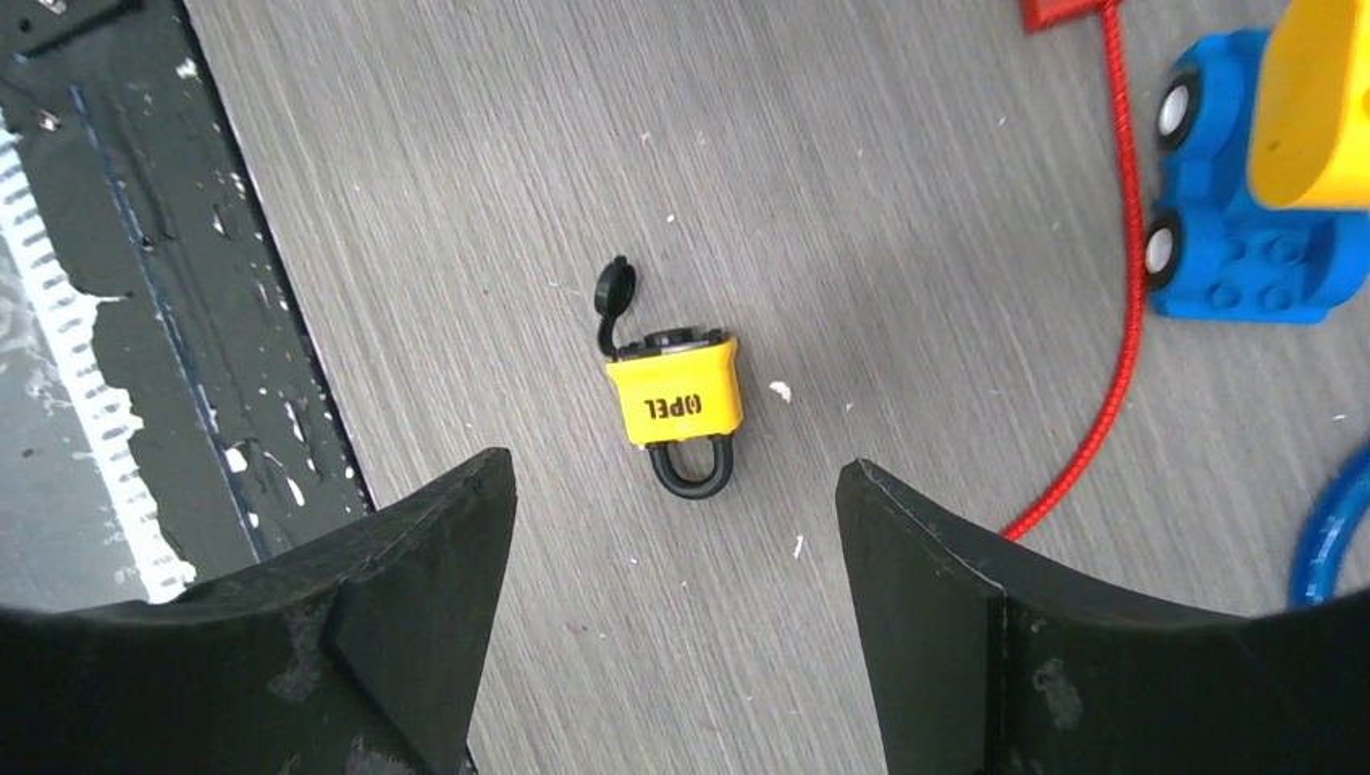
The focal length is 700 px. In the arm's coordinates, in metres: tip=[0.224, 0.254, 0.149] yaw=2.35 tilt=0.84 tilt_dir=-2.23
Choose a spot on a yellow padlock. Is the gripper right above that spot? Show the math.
Yellow padlock: at (672, 372)
Spot straight below the gripper: (725, 418)
Gap right in the image ~ -0.019 m
Gap up in the image ~ 0.018 m
Image right, in the arm's axes = (cos(yaw), sin(yaw)) = (cos(2.35), sin(2.35)) = (-0.703, 0.711)
Image up, in the arm's axes = (-sin(yaw), cos(yaw)) = (-0.711, -0.703)
Move = gap right * image right + gap up * image up = -0.019 * (-0.703, 0.711) + 0.018 * (-0.711, -0.703) = (0.001, -0.026) m
Goal = tip + move = (0.224, 0.254) + (0.001, -0.026) = (0.225, 0.228) m
Distance to move = sqrt(0.001**2 + (-0.026)**2) = 0.026 m
Lined up (within 0.02 m)? 0.026 >= 0.02, so no
